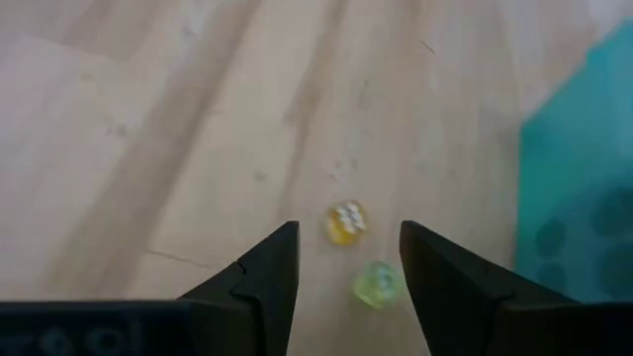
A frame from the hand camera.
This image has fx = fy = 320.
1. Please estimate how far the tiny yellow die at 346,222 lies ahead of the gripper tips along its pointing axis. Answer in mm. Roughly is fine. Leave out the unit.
31
